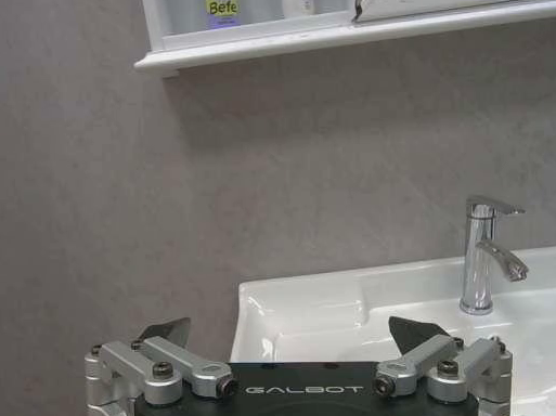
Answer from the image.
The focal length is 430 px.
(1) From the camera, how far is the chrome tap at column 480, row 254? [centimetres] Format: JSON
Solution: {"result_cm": 66.6}
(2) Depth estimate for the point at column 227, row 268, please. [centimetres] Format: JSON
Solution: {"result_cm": 76.2}
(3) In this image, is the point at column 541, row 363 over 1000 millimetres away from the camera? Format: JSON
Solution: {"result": false}
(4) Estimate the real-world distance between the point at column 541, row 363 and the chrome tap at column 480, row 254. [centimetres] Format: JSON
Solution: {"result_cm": 19.2}
